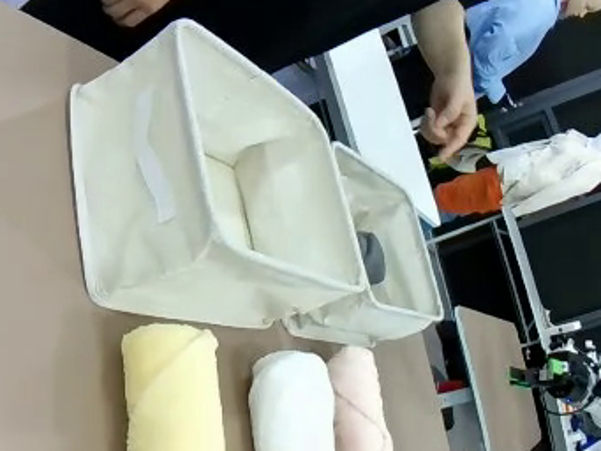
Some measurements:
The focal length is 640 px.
Input: Which of these is closer to the viewer: the spot at column 483, row 36 or the spot at column 319, row 236?
A) the spot at column 483, row 36 B) the spot at column 319, row 236
Output: B) the spot at column 319, row 236
Input: how far between the spot at column 311, row 240 and the spot at column 147, row 391
A) 141mm B) 309mm C) 676mm
Output: B) 309mm
Input: Taking 550mm as the threshold, is the spot at column 14, row 407 beyond it from the camera?
A) No B) Yes
Output: A) No
Input: The spot at column 147, row 391 is it farther from camera than the spot at column 311, row 240?
A) No B) Yes
Output: A) No
Input: What depth does the camera see the spot at column 323, row 379 at?
A) 633mm B) 2256mm C) 966mm D) 1476mm
Output: A) 633mm
